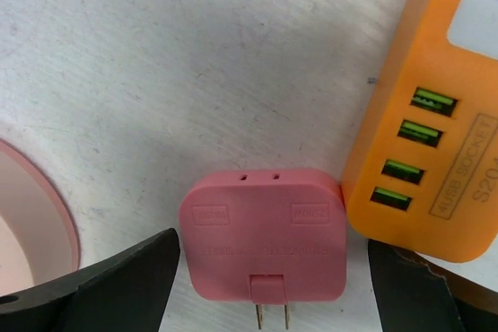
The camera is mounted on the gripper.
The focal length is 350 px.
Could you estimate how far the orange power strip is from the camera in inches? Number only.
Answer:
3.9
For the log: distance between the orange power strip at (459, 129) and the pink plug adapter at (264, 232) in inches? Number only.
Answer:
3.0
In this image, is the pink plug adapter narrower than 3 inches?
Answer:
yes
